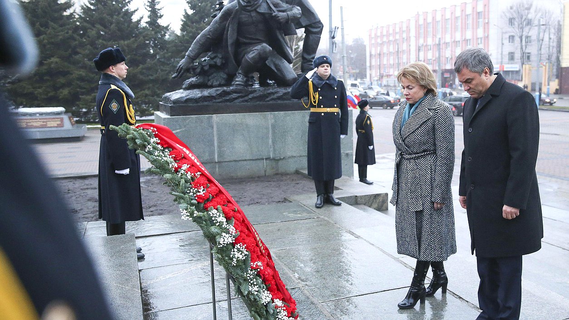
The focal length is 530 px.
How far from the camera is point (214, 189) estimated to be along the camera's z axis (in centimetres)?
285

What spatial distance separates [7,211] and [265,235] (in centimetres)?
507

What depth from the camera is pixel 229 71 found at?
9742 millimetres

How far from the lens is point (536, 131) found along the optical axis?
10.3 feet

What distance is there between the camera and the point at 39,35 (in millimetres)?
29016

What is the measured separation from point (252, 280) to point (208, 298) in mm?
1299

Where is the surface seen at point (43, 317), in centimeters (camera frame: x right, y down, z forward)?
(-26, 17, 58)

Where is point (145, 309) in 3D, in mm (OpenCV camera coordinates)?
(-1001, 1075, 3811)

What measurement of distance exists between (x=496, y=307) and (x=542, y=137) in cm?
1801

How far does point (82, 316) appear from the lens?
1.94 ft

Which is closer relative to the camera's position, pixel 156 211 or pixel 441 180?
pixel 441 180

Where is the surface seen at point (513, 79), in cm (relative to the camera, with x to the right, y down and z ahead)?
(2689, -944, 6219)

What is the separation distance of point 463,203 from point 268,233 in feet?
8.03

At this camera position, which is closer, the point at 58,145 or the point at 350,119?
the point at 350,119

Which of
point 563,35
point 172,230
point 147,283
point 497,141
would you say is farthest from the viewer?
point 563,35

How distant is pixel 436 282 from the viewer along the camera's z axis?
388 centimetres

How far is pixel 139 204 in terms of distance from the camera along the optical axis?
16.6 ft

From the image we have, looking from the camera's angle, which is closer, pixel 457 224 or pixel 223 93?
pixel 457 224

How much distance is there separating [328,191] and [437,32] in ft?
246

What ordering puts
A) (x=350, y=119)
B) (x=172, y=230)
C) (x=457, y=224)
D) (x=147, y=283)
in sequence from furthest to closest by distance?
(x=350, y=119) > (x=457, y=224) > (x=172, y=230) > (x=147, y=283)

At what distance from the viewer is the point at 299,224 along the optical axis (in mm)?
5957

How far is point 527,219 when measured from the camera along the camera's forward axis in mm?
3193

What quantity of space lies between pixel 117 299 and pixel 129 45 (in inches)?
1177
